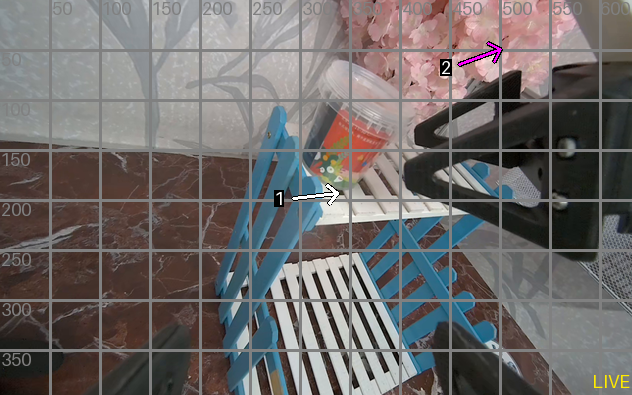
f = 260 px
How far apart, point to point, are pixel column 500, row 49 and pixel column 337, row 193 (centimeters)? 36.5cm or so.
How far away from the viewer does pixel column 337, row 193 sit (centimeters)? Around 20.1cm.
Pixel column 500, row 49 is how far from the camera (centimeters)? Pixel column 500, row 49 sits about 37.4cm away.
